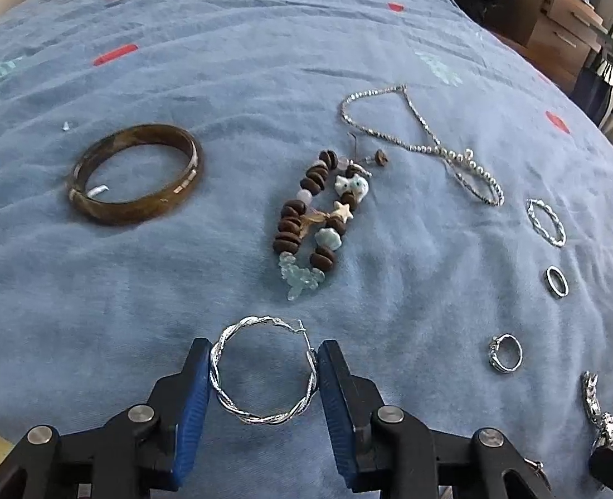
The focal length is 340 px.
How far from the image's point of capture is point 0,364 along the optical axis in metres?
0.094

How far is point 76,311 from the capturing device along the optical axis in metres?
0.117

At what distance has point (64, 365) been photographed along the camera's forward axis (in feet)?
0.340

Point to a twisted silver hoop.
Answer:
[227,402]

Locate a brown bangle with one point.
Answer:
(135, 173)

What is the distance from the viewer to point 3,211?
0.438ft

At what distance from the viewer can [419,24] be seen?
1.585 feet

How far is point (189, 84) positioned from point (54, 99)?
113 millimetres

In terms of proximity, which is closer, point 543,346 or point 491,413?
point 491,413

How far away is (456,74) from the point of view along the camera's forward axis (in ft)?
1.156

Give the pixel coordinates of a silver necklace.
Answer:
[424,142]

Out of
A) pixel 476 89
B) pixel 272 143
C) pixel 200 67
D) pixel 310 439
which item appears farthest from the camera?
pixel 476 89

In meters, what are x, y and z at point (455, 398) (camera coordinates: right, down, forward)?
(0.066, 0.063, 0.128)

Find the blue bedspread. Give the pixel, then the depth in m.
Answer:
[201, 65], 0.245 m

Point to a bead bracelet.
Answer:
[316, 220]

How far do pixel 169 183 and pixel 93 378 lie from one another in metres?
0.101

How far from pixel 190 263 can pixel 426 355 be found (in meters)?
0.109

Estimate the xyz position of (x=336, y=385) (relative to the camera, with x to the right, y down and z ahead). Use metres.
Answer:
(0.010, 0.040, 0.095)

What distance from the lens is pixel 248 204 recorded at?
164mm

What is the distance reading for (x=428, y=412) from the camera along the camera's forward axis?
124mm

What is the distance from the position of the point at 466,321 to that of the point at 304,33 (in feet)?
1.102

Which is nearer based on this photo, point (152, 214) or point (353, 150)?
point (152, 214)
